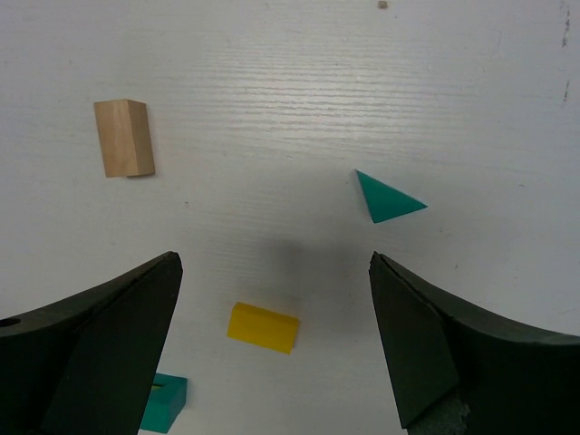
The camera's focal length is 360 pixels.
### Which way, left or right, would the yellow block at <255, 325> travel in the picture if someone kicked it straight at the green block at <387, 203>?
right

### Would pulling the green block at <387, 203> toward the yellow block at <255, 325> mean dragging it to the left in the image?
yes

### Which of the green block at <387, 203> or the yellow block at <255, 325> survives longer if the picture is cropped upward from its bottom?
the green block

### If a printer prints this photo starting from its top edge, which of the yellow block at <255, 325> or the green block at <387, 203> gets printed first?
the green block

